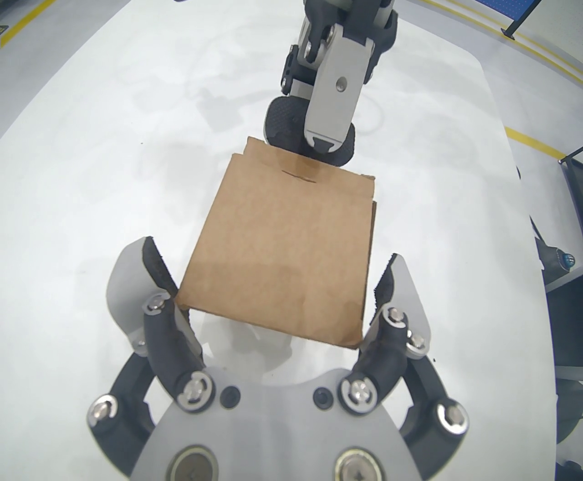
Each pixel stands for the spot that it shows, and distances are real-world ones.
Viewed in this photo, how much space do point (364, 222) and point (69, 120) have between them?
279mm

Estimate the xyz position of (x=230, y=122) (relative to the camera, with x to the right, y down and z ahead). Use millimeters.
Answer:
(-50, -125, 222)

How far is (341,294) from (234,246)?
52mm

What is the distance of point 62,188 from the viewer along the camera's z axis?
6.70 inches

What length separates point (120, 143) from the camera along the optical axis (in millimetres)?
193

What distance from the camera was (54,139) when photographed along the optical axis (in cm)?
18.3

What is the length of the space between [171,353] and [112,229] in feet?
0.48

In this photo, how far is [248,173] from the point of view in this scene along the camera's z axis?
113mm

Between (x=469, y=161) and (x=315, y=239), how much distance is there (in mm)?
303

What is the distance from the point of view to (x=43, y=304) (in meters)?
0.14

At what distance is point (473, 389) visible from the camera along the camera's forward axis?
0.564 feet

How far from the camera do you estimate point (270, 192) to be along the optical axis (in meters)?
0.11

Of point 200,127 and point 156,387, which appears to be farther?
point 200,127

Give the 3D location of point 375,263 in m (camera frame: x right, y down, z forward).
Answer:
(0.087, 0.018, 0.196)

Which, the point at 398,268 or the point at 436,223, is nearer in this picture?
the point at 398,268

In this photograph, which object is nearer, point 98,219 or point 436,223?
point 98,219

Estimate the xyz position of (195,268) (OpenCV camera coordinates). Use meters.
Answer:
(-0.035, 0.010, 0.091)

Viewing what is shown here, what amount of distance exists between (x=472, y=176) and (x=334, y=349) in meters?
0.28

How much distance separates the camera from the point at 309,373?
158mm

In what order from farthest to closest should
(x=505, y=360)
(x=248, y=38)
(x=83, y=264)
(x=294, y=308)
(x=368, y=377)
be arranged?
1. (x=248, y=38)
2. (x=505, y=360)
3. (x=83, y=264)
4. (x=294, y=308)
5. (x=368, y=377)

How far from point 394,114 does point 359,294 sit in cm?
28.2

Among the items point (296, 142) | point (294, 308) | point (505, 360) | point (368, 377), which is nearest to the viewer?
point (368, 377)

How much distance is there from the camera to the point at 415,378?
0.07 m
